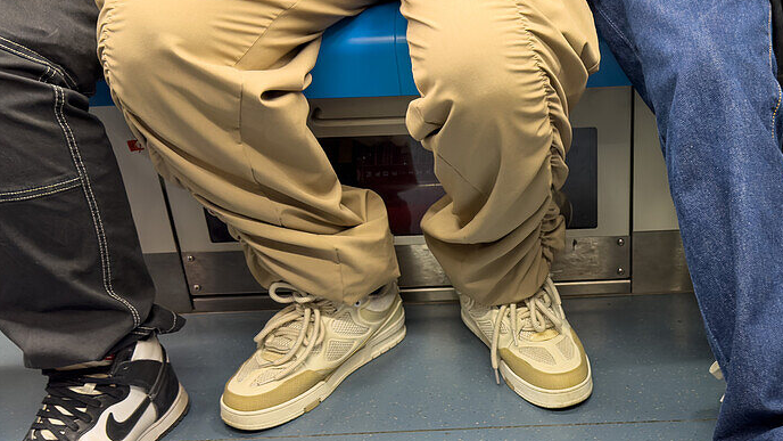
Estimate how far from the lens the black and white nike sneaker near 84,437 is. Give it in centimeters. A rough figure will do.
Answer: Approximately 117 centimeters
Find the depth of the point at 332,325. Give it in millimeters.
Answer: Approximately 1336 millimeters
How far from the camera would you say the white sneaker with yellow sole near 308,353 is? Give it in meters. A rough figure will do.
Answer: Approximately 1.31 meters
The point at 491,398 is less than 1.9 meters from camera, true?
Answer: Yes
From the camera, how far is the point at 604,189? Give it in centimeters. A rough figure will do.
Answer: Approximately 146 centimeters
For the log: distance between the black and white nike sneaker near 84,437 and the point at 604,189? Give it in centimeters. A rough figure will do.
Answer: Approximately 76 centimeters
